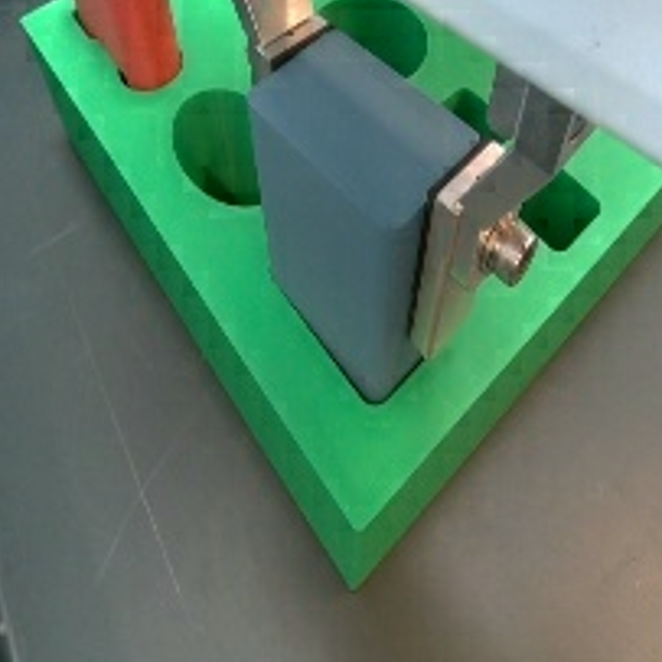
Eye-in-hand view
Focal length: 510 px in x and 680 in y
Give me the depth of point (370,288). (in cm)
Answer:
12.1 cm
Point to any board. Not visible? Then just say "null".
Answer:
(314,389)
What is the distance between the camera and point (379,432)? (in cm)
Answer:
14.3 cm
